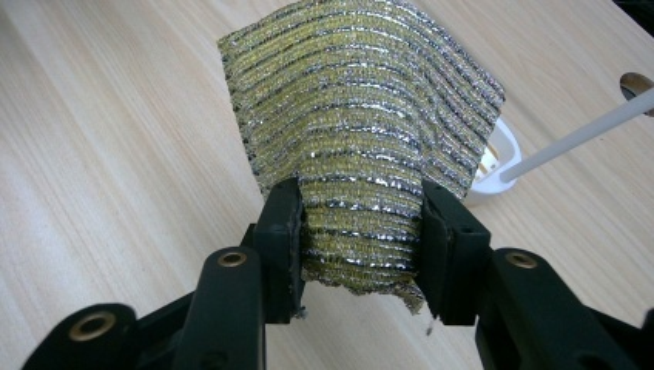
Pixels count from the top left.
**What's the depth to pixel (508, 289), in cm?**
6.2

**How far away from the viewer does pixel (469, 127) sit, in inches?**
4.6

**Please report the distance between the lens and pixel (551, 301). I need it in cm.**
5.8

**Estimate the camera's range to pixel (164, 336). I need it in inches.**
2.6

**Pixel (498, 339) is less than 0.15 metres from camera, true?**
yes

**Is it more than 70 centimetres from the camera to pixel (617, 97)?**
no

